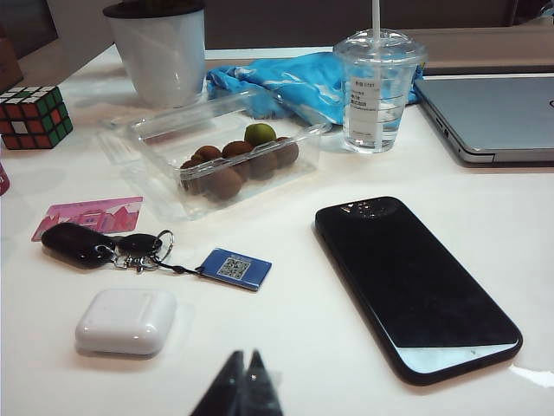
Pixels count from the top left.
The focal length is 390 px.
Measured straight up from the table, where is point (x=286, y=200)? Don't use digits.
Zero millimetres.

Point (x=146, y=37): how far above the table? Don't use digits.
One hundred two millimetres.

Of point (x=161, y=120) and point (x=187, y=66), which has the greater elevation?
Point (x=187, y=66).

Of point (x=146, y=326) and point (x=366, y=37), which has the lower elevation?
Point (x=146, y=326).

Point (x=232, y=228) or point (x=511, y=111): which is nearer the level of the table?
Point (x=232, y=228).

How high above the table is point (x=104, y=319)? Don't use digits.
Twenty-one millimetres.

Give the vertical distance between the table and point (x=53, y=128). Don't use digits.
Eighteen millimetres.

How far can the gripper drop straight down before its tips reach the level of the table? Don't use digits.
One hundred twenty-six millimetres.

